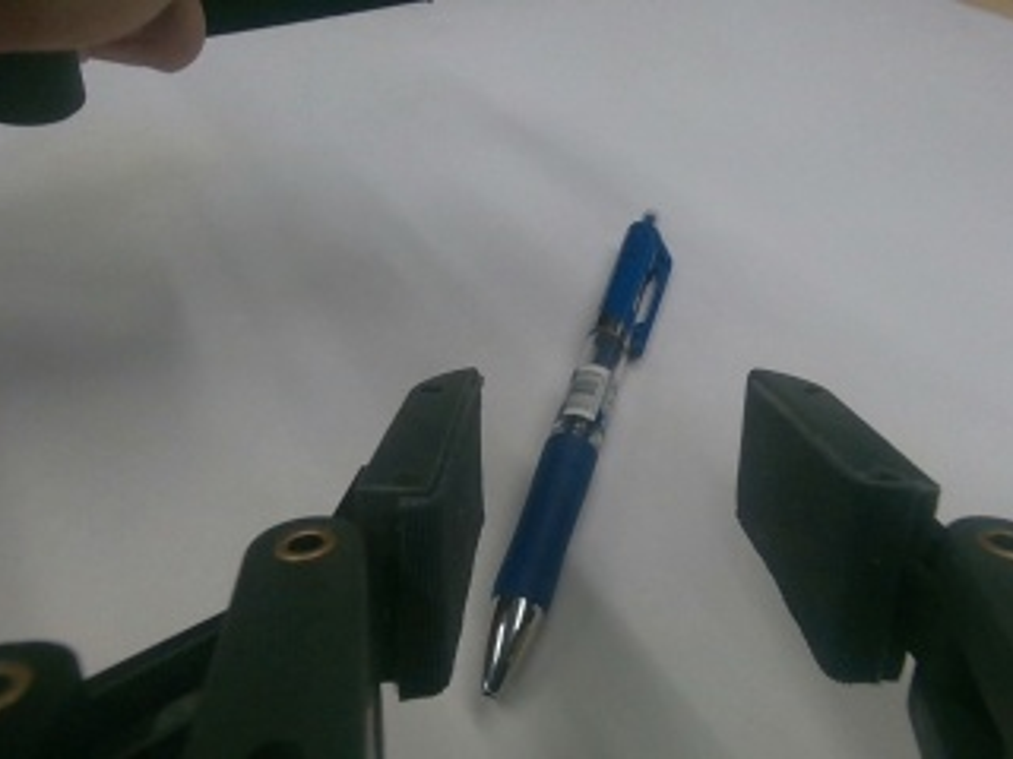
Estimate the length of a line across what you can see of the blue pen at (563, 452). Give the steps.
Physical size ≈ 1.1 cm
Endpoints: (546, 446), (594, 464)
Size in pixels = √((594 − 546)² + (464 − 446)²) = 51 px
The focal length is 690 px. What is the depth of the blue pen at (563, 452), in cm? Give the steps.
Depth = focal length × physical size ÷ size in pixels = 690 × 1.1 ÷ 51 = 14.9 cm
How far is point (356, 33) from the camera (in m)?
0.32
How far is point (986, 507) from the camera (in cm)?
14.8
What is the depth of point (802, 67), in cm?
30.5
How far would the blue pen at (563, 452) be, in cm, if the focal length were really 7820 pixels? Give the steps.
Depth = focal length × physical size ÷ size in pixels = 7820 × 1.1 ÷ 51 = 168.7 cm
